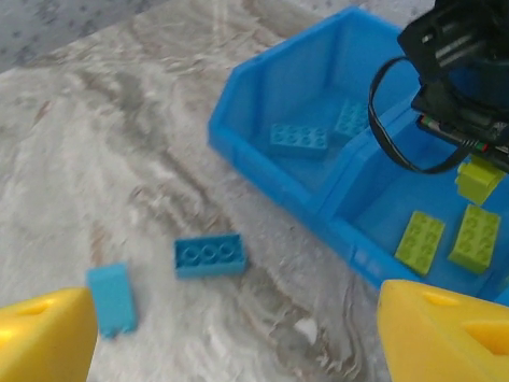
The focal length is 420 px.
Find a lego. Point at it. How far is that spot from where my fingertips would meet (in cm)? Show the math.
Where the fingertips would meet: at (236, 303), depth ≈ 9.3 cm
Lego: at (210, 256), depth ≈ 39.0 cm
Forward = object depth - fingertip depth = 39.0 - 9.3 = 29.7 cm
Right of the fingertips ≈ -2.1 cm
Down from the fingertips ≈ 6.8 cm
Distance = √(forward² + right² + down²) = √(29.7² + (-2.1)² + 6.8²) = 30.5 cm
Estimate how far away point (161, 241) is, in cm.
41.5
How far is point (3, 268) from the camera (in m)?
0.391
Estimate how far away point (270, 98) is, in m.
0.482
